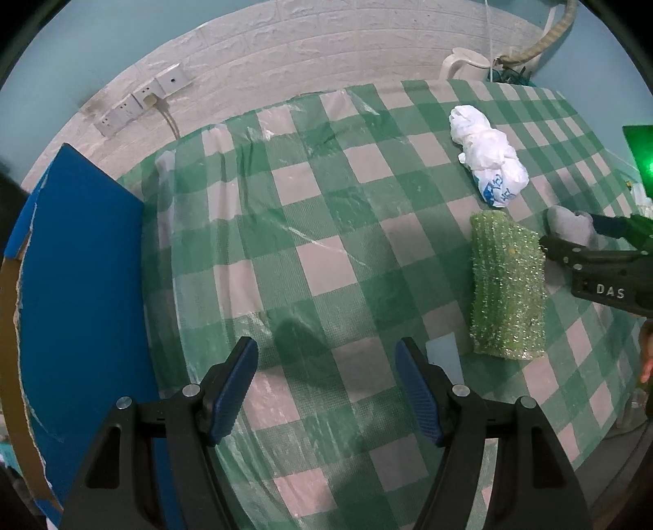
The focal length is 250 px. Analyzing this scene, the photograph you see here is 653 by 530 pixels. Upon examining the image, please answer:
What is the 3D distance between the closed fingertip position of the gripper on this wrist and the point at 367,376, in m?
0.037

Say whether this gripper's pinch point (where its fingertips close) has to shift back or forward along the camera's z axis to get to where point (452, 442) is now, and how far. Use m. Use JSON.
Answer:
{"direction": "back", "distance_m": 0.081}

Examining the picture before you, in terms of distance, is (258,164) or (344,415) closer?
(344,415)

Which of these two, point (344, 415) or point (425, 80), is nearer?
point (344, 415)

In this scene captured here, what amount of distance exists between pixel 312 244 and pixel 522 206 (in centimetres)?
19.1

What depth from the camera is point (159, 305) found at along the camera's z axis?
15.2 centimetres

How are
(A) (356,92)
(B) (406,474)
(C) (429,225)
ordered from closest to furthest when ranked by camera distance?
(B) (406,474)
(C) (429,225)
(A) (356,92)

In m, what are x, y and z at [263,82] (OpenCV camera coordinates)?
(-0.179, -0.561, 0.555)

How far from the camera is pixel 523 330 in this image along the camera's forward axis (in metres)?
0.129

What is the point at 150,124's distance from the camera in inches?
20.76

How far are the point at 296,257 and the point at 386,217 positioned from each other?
0.227 feet

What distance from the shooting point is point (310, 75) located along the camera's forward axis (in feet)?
1.884

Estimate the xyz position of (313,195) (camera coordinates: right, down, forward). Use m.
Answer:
(-0.008, -0.057, 0.175)

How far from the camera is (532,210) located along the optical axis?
166 mm

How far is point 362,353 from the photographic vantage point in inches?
5.63

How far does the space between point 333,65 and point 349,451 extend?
84.6cm

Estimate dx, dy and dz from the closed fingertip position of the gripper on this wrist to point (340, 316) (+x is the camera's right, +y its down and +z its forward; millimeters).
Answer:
(9, -9, 19)

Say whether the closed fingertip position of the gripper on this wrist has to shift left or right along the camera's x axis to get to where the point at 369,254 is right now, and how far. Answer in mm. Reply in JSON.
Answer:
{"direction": "right", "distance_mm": 30}

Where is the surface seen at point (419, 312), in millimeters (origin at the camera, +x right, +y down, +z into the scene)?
(60, 24, 150)

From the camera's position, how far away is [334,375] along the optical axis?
0.454 ft

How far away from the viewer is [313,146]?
0.185 m

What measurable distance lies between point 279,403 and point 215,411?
0.240 ft

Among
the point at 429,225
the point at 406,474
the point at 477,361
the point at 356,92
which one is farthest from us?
the point at 356,92

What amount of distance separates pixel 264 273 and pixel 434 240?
118mm

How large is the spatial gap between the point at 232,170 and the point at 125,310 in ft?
0.445

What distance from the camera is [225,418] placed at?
0.069 metres

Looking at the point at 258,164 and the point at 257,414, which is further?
the point at 258,164
